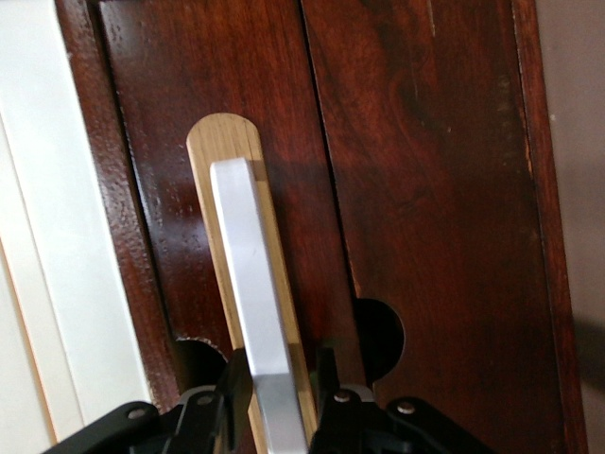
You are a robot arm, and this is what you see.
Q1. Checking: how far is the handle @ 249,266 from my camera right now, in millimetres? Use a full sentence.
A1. In camera coordinates, the handle @ 249,266 has a depth of 126 mm.

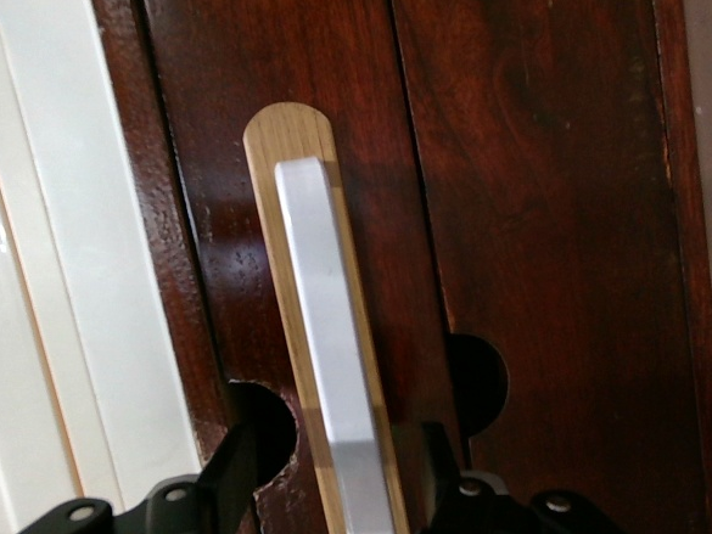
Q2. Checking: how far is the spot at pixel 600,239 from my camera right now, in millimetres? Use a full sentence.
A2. In camera coordinates, the spot at pixel 600,239 has a depth of 171 mm.

